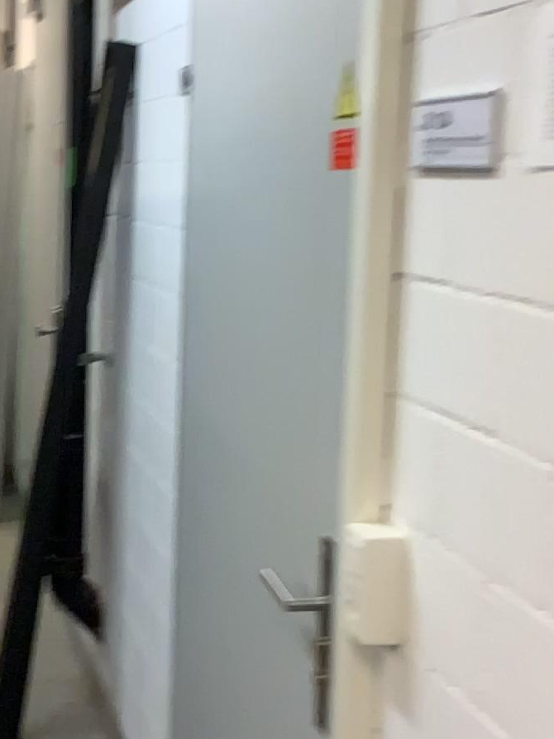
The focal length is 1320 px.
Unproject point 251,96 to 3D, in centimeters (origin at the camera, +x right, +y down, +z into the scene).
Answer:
(-4, -46, 223)

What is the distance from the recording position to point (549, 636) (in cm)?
130

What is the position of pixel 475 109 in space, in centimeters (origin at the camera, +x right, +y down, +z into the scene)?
(22, -28, 145)

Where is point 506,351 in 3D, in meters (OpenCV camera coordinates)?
(0.24, -0.02, 1.38)

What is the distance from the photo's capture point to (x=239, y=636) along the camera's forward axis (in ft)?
7.68

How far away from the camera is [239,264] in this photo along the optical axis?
2.32 meters

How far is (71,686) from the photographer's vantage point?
3959 mm

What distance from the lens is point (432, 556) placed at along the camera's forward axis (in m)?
1.57

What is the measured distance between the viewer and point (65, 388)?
3402 mm

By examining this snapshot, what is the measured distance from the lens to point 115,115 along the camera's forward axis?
3.43 m

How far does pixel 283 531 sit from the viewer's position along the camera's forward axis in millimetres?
2086

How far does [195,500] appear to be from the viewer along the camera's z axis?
2.67m
